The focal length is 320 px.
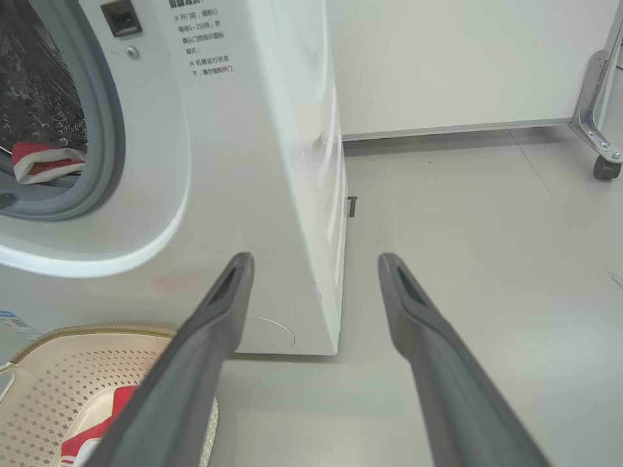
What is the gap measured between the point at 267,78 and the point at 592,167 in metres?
0.869

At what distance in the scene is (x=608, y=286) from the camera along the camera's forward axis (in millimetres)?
513

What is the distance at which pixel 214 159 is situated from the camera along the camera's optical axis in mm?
260

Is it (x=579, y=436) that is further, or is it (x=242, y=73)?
(x=579, y=436)

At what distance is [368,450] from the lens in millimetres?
382

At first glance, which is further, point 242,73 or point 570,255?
point 570,255

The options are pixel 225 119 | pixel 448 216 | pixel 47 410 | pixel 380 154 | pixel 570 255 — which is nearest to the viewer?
pixel 225 119

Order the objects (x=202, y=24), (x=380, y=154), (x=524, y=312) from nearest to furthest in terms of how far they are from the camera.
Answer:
(x=202, y=24) < (x=524, y=312) < (x=380, y=154)

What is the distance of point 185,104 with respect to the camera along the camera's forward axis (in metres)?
0.234

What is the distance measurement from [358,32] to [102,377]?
32.33 inches

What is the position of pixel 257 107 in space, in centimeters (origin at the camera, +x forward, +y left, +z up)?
(23.1, 3.9, 8.9)

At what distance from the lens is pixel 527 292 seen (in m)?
0.528

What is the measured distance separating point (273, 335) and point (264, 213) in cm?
21.5

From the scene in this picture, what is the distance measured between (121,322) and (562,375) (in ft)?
2.035

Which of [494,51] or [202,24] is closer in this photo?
[202,24]

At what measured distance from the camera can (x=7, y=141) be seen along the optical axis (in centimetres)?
42.3

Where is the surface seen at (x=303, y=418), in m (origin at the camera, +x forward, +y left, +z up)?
(0.423, 0.012, -0.255)

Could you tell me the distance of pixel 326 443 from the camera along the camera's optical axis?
1.292 feet

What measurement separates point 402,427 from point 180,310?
1.071ft

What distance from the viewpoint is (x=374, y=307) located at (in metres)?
0.548

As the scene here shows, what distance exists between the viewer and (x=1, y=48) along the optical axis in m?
0.514

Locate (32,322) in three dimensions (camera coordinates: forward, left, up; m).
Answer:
(0.486, 0.452, -0.144)

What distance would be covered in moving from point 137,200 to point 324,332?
10.76 inches
